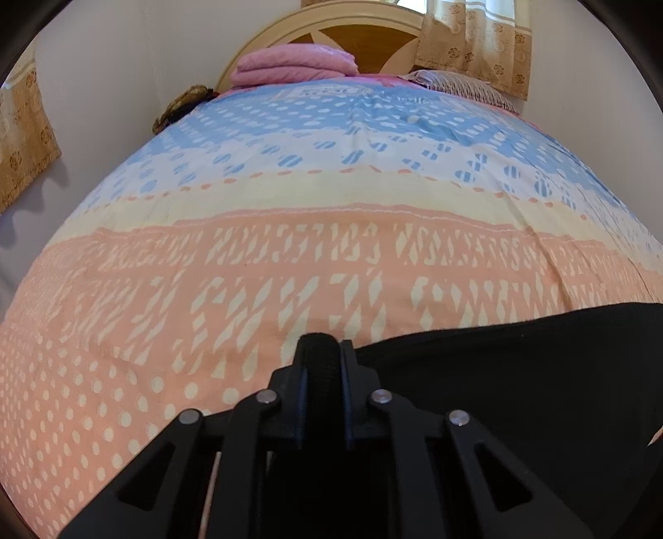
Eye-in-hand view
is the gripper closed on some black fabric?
yes, it is

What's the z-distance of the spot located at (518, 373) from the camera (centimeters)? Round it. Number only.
11

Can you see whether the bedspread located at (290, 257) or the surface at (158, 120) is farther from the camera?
surface at (158, 120)

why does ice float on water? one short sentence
Ice is less dense than liquid water.

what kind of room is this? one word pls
bedroom

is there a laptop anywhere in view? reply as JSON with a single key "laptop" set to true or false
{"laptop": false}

